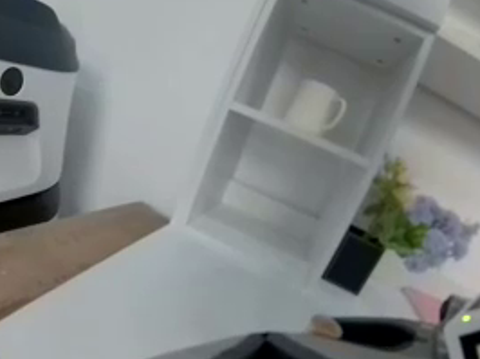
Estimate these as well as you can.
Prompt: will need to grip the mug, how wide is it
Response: Roughly 0.090 meters

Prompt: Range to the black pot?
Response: Roughly 0.530 meters

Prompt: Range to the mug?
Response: Roughly 0.475 meters

